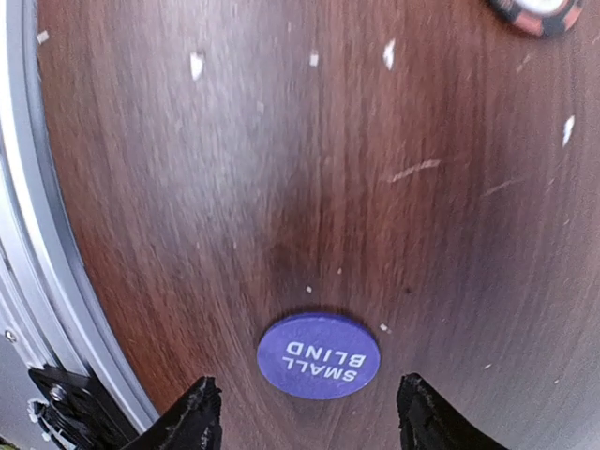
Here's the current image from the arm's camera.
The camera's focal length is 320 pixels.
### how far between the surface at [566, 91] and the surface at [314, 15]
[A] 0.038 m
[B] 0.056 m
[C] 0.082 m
C

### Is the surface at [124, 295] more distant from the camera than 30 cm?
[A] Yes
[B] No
B

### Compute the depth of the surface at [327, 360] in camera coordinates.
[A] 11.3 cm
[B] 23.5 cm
A

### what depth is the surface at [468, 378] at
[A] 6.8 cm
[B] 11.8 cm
B

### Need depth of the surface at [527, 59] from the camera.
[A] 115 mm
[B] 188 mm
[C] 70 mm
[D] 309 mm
C

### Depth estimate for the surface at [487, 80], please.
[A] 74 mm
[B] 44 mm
A

